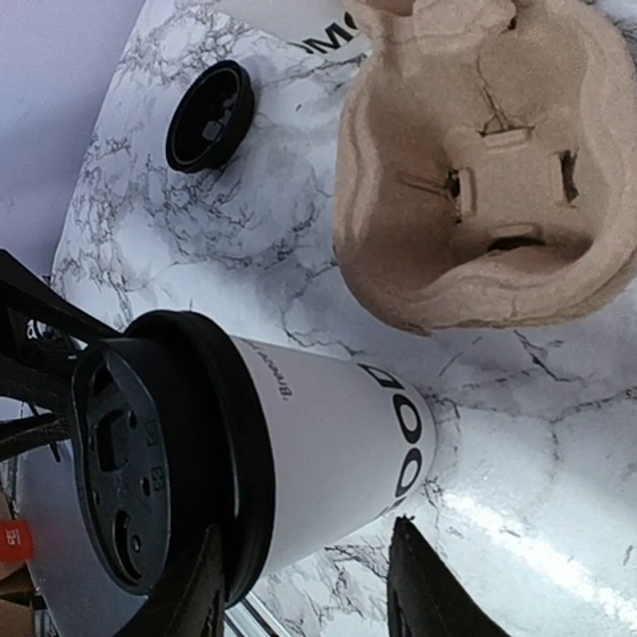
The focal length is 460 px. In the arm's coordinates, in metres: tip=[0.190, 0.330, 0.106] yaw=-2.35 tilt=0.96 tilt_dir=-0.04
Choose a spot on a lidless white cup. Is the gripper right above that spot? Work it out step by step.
Lidless white cup: at (319, 27)
Where the gripper would land: (477, 480)
Gap right in the image ≈ -0.040 m
Gap up in the image ≈ 0.216 m
Image right, in the arm's axes = (cos(yaw), sin(yaw)) = (cos(-2.35), sin(-2.35)) = (-0.703, -0.711)
Image up, in the arm's axes = (-sin(yaw), cos(yaw)) = (0.711, -0.703)
Move = gap right × image right + gap up × image up = -0.040 × (-0.703, -0.711) + 0.216 × (0.711, -0.703) = (0.182, -0.123) m
New position = tip + move = (0.190, 0.330) + (0.182, -0.123) = (0.372, 0.207) m
Length of the move = √(0.182² + (-0.123)²) = 0.220 m
Lined up (within 0.02 m)? 0.220 ≥ 0.02, so no
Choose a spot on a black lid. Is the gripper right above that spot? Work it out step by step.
Black lid: at (212, 116)
Where the gripper would land: (477, 480)
Gap right in the image ≈ -0.175 m
Gap up in the image ≈ 0.244 m
Image right, in the arm's axes = (cos(yaw), sin(yaw)) = (cos(-2.35), sin(-2.35)) = (-0.703, -0.711)
Image up, in the arm's axes = (-sin(yaw), cos(yaw)) = (0.711, -0.703)
Move = gap right × image right + gap up × image up = -0.175 × (-0.703, -0.711) + 0.244 × (0.711, -0.703) = (0.297, -0.047) m
New position = tip + move = (0.190, 0.330) + (0.297, -0.047) = (0.487, 0.283) m
Length of the move = √(0.297² + (-0.047)²) = 0.301 m
Lined up (within 0.02 m)? 0.301 ≥ 0.02, so no
